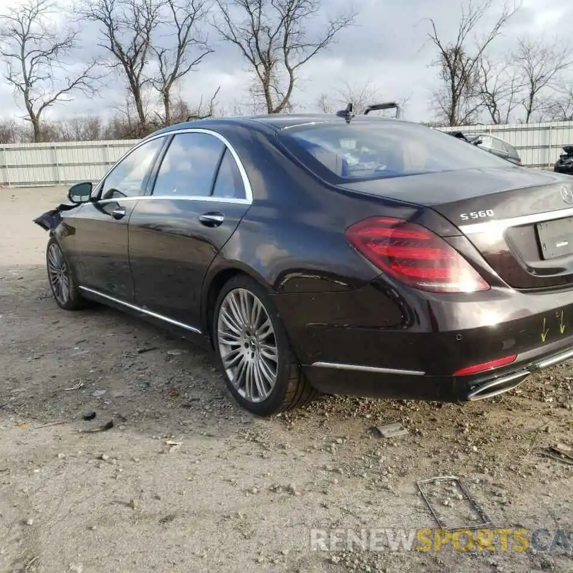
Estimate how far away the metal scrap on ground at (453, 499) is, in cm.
238.7
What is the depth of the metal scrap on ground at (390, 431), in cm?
302.0
